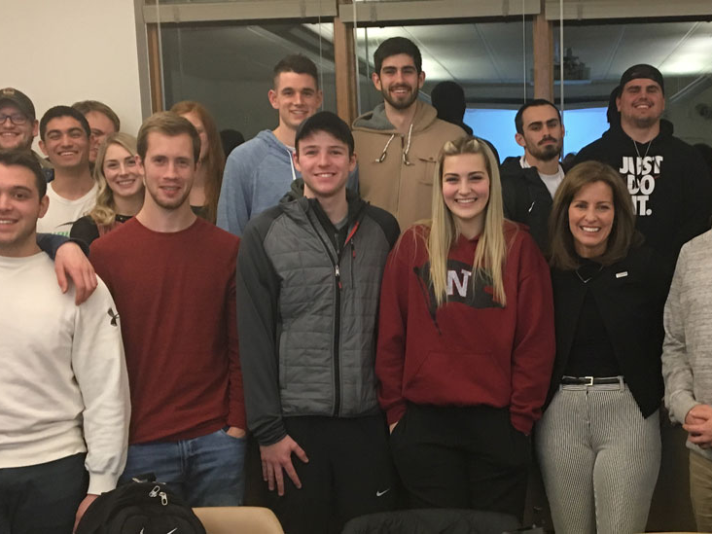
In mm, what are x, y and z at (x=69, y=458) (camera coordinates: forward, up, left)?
(2493, -537, 792)

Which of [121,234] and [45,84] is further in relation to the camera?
[45,84]

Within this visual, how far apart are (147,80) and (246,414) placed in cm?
320

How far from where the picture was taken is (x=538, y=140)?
352 cm

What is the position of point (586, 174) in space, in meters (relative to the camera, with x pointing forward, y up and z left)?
(2.55, 0.29, -0.71)

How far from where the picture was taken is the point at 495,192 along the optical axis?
260 centimetres

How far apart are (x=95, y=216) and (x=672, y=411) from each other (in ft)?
6.91

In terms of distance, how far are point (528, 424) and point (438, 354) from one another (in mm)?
342

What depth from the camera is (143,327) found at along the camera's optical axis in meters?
2.60

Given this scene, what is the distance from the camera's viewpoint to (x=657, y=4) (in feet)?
15.4

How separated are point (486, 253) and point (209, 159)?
161cm

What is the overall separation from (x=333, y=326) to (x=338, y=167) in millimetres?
505

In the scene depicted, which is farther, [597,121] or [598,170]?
[597,121]

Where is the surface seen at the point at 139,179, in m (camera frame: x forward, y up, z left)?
(3.29, 0.33, 0.80)

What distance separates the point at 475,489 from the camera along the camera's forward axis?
8.16 ft

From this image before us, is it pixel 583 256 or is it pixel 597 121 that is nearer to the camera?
pixel 583 256

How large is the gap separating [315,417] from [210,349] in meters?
0.38

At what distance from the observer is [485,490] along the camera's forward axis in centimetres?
247

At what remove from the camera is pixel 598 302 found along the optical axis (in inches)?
97.2

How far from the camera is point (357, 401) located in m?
2.56

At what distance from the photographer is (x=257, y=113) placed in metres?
5.15
